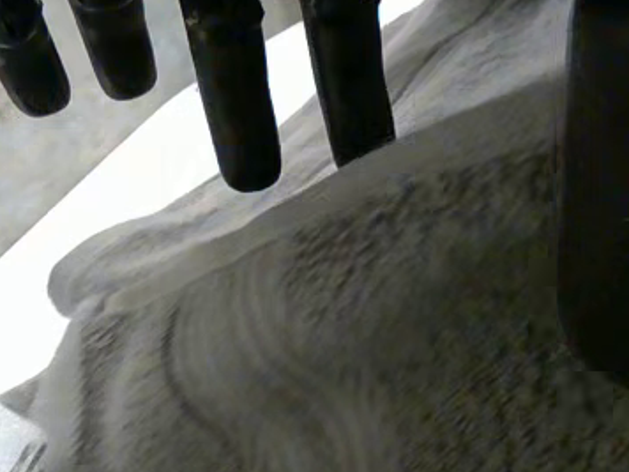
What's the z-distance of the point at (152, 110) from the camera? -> 93.5 centimeters
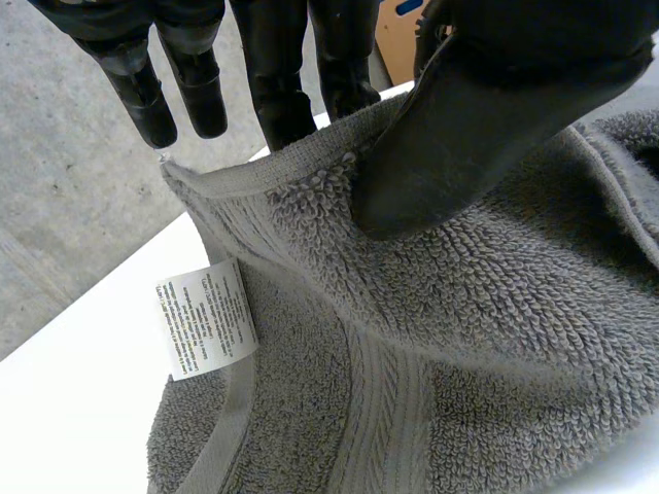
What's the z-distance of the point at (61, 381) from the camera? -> 40.1 centimeters
